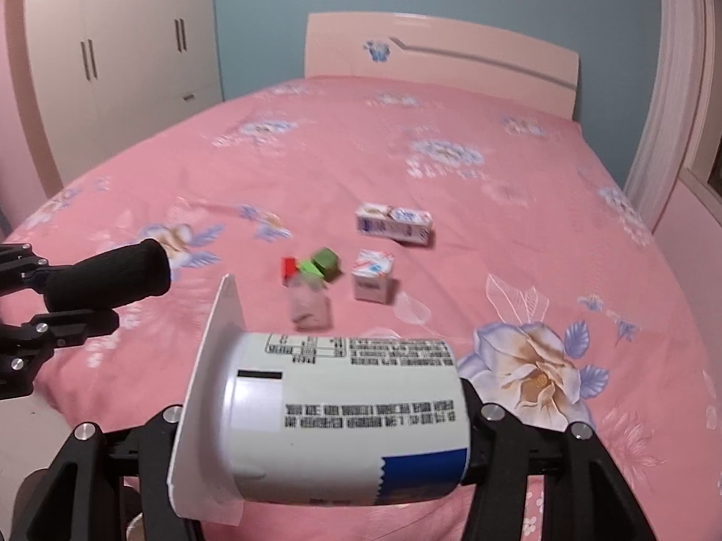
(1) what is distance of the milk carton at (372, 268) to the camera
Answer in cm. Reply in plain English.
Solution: Measured from the camera, the milk carton at (372, 268) is 41.4 centimetres away.
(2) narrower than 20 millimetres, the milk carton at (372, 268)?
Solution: No
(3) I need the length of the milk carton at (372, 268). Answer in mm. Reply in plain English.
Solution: The physical length of the milk carton at (372, 268) comes to roughly 68 millimetres.
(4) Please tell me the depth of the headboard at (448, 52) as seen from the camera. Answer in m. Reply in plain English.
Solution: Measured from the camera, the headboard at (448, 52) is 1.522 metres away.
